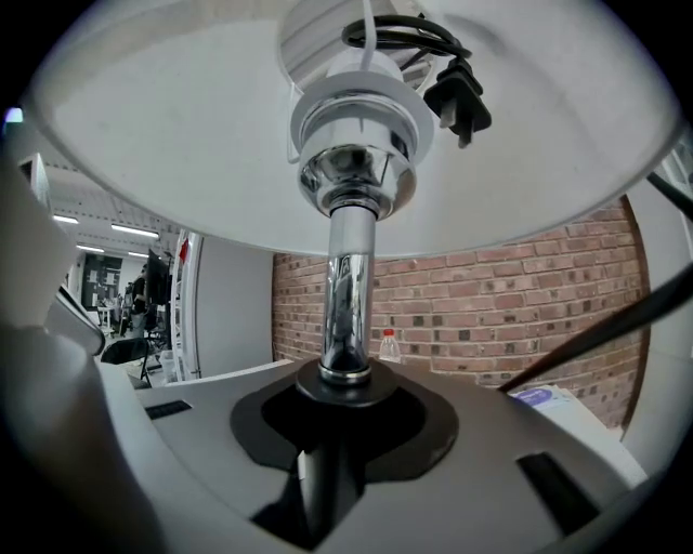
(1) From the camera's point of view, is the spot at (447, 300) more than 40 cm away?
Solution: Yes
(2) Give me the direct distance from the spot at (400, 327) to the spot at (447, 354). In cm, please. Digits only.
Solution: 21.4
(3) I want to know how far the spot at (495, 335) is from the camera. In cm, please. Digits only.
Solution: 44.3
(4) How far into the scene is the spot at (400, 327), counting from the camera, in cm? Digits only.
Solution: 64.2
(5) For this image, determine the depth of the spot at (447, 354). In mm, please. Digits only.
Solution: 525
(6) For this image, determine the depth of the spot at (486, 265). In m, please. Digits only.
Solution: 0.488
